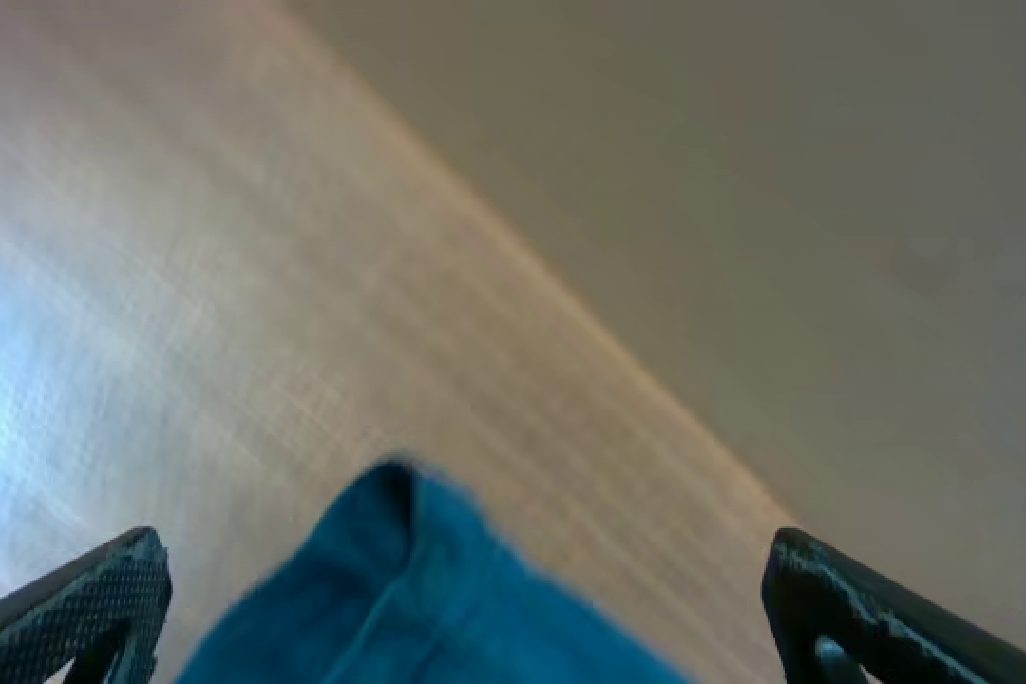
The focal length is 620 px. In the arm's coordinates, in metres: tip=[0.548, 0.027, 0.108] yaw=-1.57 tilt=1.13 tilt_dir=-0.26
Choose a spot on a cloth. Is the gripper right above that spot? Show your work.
Cloth: pixel (405, 601)
Spot straight below the gripper: (268, 657)
Offset right in the picture ≈ 0.043 m
Offset up in the picture ≈ 0.021 m
Picture right, in the arm's axes = (cos(yaw), sin(yaw)) = (cos(-1.57), sin(-1.57)) = (0.001, -1.000)
Picture up, in the arm's axes = (-sin(yaw), cos(yaw)) = (1.000, 0.001)
Move = offset right * picture right + offset up * picture up = 0.043 * (0.001, -1.000) + 0.021 * (1.000, 0.001) = (0.021, -0.043) m
Goal = tip + move = (0.548, 0.027) + (0.021, -0.043) = (0.569, -0.016) m
Distance to move = sqrt(0.021^2 + (-0.043)^2) = 0.048 m
Lined up (within 0.02 m)? 0.048 >= 0.02, so no
